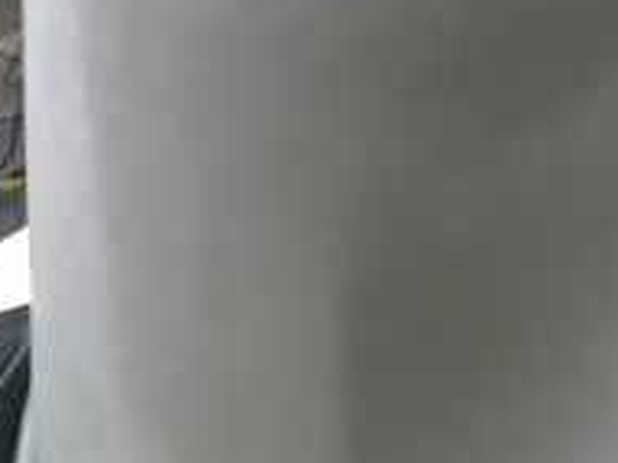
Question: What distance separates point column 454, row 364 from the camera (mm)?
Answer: About 48 millimetres.

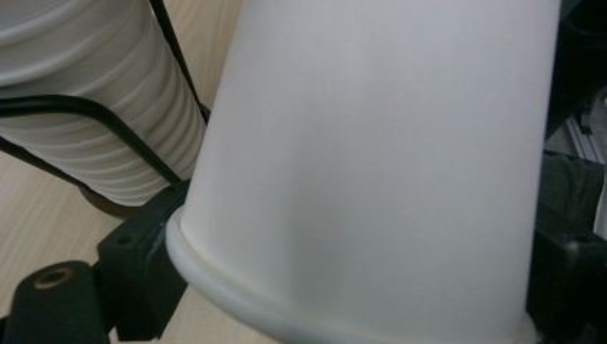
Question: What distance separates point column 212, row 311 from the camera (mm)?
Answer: About 199 millimetres.

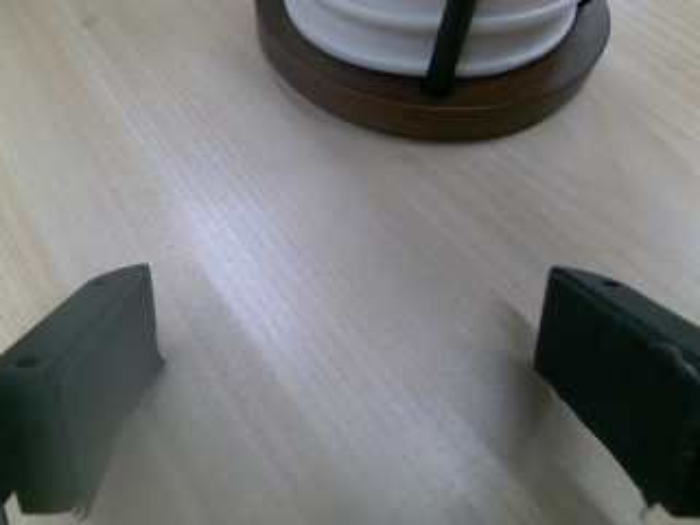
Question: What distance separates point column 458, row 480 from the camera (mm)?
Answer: About 94 millimetres.

